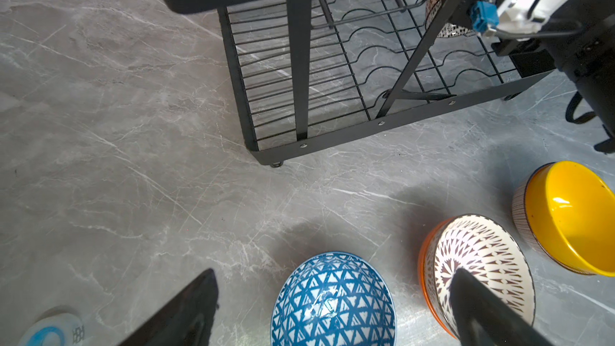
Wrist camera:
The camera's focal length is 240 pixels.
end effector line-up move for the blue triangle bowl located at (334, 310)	left: 0.1 in, down: 7.2 in
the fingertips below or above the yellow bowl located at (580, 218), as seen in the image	below
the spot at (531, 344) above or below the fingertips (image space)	below
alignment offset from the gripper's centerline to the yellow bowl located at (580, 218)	right: 11.5 in, down: 4.5 in
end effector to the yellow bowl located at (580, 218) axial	6.2 in
